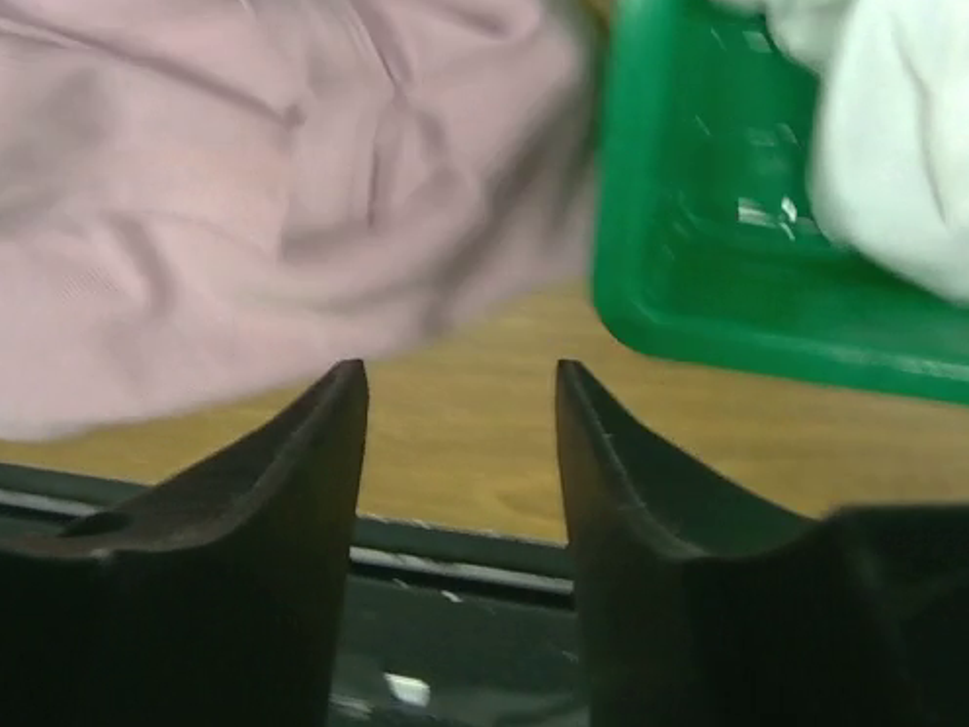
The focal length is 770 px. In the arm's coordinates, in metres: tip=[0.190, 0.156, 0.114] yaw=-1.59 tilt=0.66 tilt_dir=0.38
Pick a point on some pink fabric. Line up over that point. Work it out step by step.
Pink fabric: pixel (225, 120)
Where the gripper would land: (554, 265)
Offset right in the image ≈ -0.094 m
Offset up in the image ≈ 0.044 m
Image right, in the arm's axes = (cos(yaw), sin(yaw)) = (cos(-1.59), sin(-1.59)) = (-0.019, -1.000)
Image up, in the arm's axes = (-sin(yaw), cos(yaw)) = (1.000, -0.019)
Move = offset right × image right + offset up × image up = -0.094 × (-0.019, -1.000) + 0.044 × (1.000, -0.019) = (0.046, 0.093) m
Goal = tip + move = (0.190, 0.156) + (0.046, 0.093) = (0.236, 0.249) m
Distance to move = √(0.046² + 0.093²) = 0.104 m
Already lined up (within 0.02 m)? 0.104 ≥ 0.02, so no
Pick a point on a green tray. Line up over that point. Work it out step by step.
Green tray: pixel (716, 270)
Where the gripper would land: (554, 265)
Offset right in the image ≈ 0.047 m
Offset up in the image ≈ 0.007 m
Image right, in the arm's axes = (cos(yaw), sin(yaw)) = (cos(-1.59), sin(-1.59)) = (-0.019, -1.000)
Image up, in the arm's axes = (-sin(yaw), cos(yaw)) = (1.000, -0.019)
Move = offset right × image right + offset up × image up = 0.047 × (-0.019, -1.000) + 0.007 × (1.000, -0.019) = (0.006, -0.047) m
Goal = tip + move = (0.190, 0.156) + (0.006, -0.047) = (0.196, 0.109) m
Distance to move = √(0.006² + (-0.047)²) = 0.047 m
Already lined up (within 0.02 m)? 0.047 ≥ 0.02, so no
